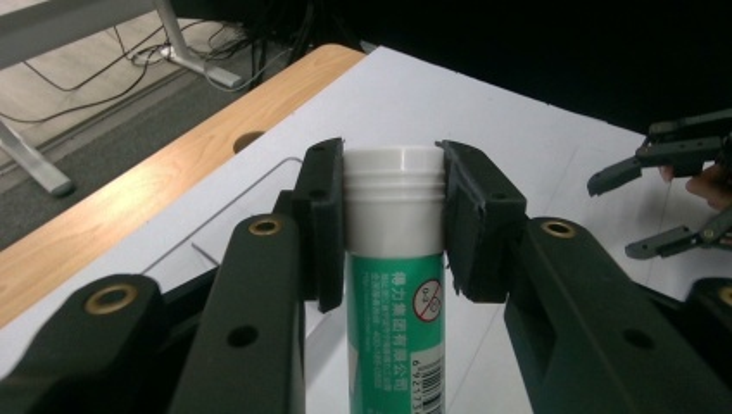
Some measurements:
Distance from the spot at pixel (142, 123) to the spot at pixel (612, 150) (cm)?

159.3

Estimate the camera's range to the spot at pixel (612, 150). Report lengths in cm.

40.8

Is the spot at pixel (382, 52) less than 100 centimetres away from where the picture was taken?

Yes.

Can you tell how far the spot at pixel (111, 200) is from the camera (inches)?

15.1

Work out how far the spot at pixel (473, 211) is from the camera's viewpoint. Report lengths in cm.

8.4

